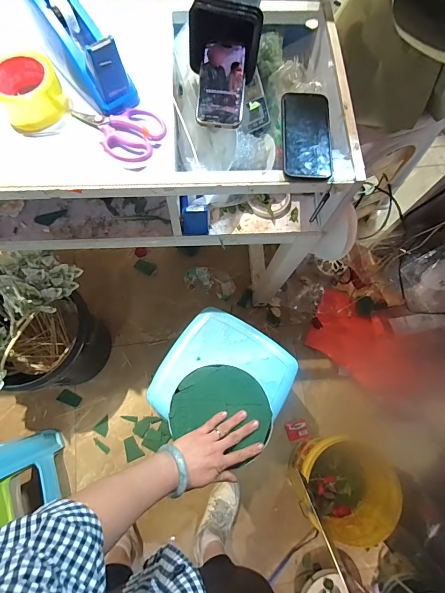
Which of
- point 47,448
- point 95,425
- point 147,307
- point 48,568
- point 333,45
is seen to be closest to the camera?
point 48,568

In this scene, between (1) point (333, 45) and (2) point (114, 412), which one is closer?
(1) point (333, 45)

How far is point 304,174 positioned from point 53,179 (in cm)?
38.2

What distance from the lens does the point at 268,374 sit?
761 mm

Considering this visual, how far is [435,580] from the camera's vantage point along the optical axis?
0.971 meters

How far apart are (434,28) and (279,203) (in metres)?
0.362

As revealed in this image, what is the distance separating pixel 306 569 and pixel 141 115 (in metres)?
1.289

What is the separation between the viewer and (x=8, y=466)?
83.8cm

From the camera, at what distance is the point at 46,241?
0.656 meters

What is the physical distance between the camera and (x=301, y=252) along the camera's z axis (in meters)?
0.762

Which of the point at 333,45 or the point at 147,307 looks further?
the point at 147,307

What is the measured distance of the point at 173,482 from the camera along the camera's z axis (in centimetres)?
44.8

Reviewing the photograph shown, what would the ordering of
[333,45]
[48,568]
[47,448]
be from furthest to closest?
[47,448], [333,45], [48,568]

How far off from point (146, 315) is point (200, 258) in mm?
294

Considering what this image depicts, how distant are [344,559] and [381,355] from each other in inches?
25.92

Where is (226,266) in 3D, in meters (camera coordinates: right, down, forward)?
(0.017, -0.112, 1.266)

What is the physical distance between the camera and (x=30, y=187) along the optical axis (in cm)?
50.6

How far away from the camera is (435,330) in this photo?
92.4cm

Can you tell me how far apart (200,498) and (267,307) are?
69.9cm

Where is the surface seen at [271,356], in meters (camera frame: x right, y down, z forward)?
(0.114, 0.138, 0.772)

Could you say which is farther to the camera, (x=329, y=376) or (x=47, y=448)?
(x=329, y=376)

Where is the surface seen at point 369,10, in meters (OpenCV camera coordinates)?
(0.286, -0.557, 0.652)

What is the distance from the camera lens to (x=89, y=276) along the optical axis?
4.076 feet
